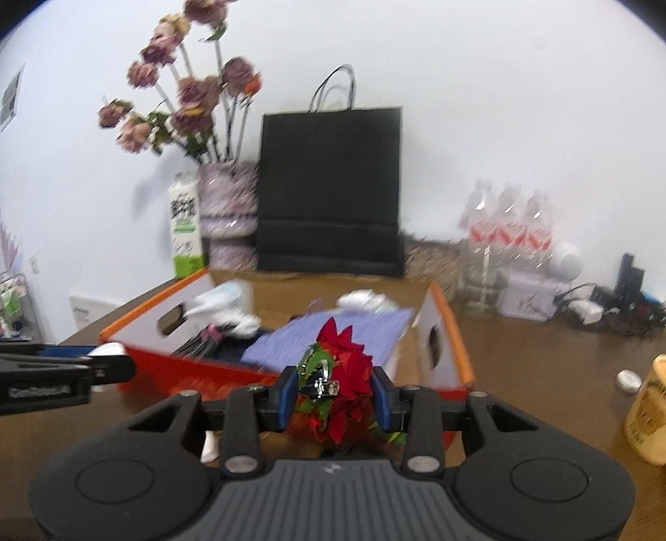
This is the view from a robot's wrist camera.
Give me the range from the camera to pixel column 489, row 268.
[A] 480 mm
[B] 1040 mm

A

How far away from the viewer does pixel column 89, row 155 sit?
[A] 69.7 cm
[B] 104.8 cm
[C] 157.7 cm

A

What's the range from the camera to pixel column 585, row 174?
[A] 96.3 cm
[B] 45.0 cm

B

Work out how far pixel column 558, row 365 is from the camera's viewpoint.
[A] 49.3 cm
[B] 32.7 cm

B

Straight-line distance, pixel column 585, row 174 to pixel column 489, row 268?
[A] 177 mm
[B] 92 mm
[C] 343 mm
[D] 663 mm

C

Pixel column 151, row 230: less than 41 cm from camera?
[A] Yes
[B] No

B

